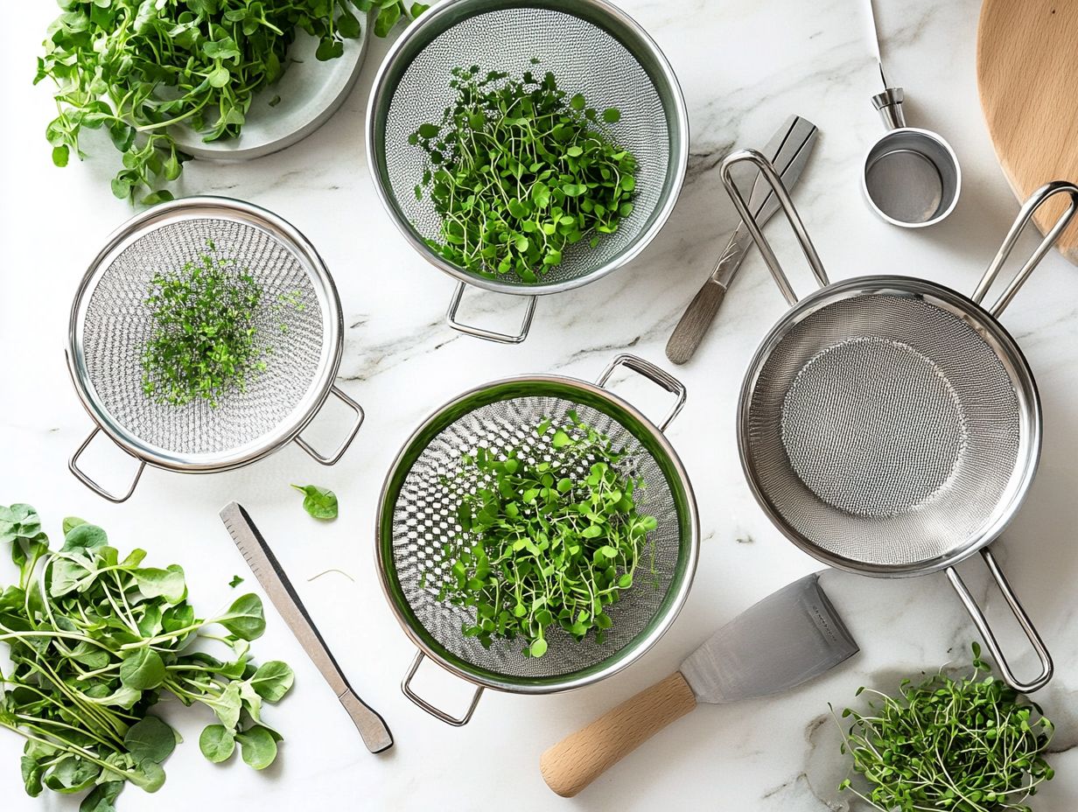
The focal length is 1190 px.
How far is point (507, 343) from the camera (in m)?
0.76
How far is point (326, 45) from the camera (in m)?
0.73
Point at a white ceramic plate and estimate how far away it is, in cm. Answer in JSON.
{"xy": [293, 106], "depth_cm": 75.4}
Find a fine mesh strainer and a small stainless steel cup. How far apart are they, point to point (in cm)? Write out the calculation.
Fine mesh strainer: pixel (436, 520), depth ≈ 74.9 cm
Small stainless steel cup: pixel (909, 170), depth ≈ 76.8 cm
Difference across the image ≈ 37.9 cm
Depth difference = 76.8 - 74.9 = 1.9 cm
Straight-line distance = √(difference across the image² + depth difference²) = √(37.9² + 1.9²) = 37.9 cm
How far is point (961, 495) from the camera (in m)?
0.73
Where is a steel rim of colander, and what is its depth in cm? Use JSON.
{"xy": [620, 654], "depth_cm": 72.5}
